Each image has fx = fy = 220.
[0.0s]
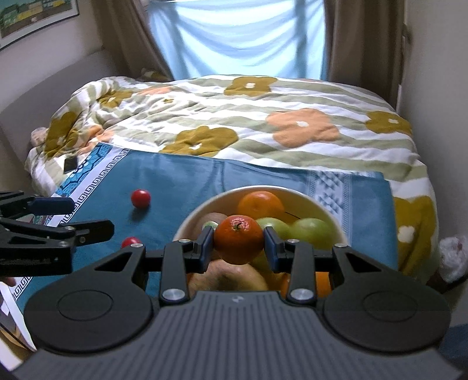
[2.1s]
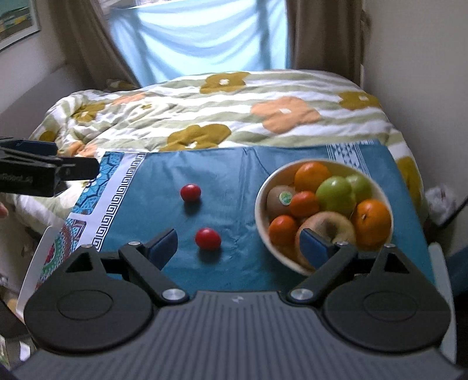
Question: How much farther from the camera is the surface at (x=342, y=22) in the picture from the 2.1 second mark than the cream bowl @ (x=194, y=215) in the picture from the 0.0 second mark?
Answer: 744 mm

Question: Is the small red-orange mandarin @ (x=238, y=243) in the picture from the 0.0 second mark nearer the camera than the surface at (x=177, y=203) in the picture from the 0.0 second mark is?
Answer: yes

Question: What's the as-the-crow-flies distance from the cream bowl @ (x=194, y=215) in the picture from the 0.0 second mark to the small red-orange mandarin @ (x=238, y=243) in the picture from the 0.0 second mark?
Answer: 154 mm

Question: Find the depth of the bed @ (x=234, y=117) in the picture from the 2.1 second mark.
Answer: 876 mm

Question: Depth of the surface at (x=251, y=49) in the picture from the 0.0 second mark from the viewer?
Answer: 1356 mm

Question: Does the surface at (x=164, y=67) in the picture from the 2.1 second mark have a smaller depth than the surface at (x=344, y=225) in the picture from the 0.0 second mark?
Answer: no

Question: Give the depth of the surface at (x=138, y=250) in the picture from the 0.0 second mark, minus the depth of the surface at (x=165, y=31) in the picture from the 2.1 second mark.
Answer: -1193 mm

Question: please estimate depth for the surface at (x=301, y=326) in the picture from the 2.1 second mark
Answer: 43 mm

